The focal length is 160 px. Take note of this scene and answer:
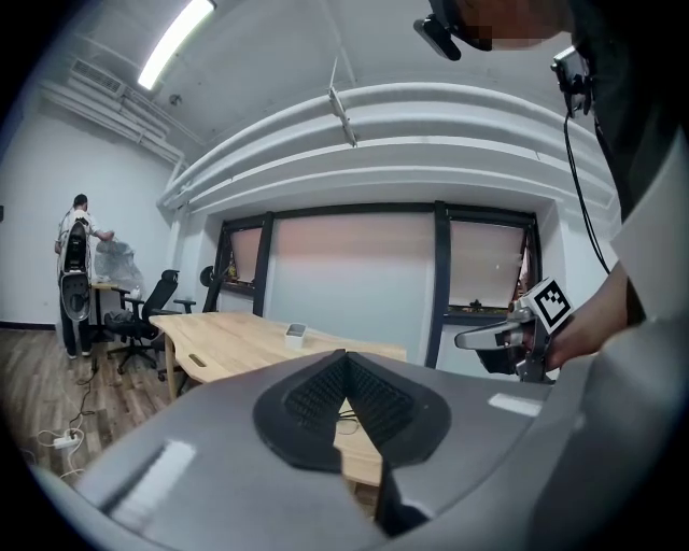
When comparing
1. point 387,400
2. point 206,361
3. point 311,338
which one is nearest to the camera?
point 387,400

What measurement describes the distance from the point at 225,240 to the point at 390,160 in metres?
2.34

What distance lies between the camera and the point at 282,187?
53.26 inches

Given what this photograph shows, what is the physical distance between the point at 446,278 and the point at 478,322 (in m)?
0.43

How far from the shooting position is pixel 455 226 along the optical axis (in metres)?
1.21

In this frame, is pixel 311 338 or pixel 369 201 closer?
pixel 311 338

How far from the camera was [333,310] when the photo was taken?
146.0 centimetres

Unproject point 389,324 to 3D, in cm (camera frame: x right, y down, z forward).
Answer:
(37.9, 43.3, 129.5)

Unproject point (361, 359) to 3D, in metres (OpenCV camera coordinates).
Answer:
(0.011, 0.056, 0.096)

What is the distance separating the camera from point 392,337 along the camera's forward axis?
1.28m

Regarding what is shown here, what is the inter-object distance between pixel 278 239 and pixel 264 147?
960 mm

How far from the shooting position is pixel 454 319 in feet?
3.50

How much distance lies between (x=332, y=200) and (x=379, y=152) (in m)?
0.59

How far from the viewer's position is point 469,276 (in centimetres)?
116.5

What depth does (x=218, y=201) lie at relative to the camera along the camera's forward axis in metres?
1.74

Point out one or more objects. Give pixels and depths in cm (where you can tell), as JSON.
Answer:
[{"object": "small white box", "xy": [294, 333], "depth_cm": 82.6}, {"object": "glasses", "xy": [347, 423]}]

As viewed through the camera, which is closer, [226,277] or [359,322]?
[359,322]

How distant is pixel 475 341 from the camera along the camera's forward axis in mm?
198
